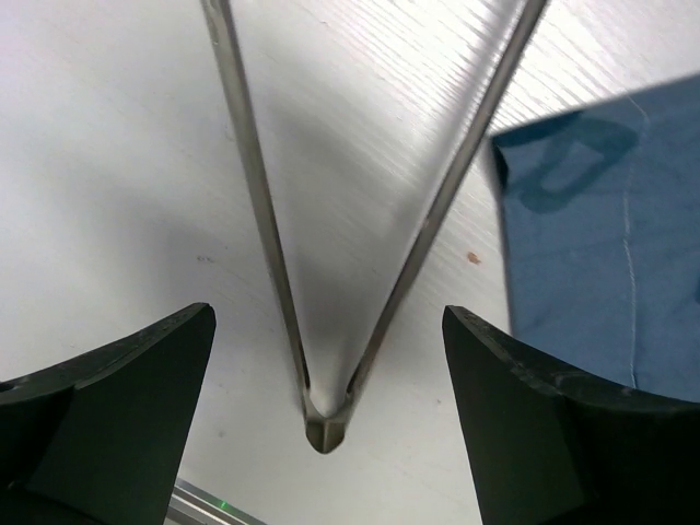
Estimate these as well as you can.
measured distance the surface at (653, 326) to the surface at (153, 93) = 23.5 centimetres
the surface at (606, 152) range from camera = 15.6 centimetres
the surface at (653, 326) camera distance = 18.9 centimetres
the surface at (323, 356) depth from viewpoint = 21.3 centimetres
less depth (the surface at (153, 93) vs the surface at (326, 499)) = the surface at (153, 93)
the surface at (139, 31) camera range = 16.1 centimetres
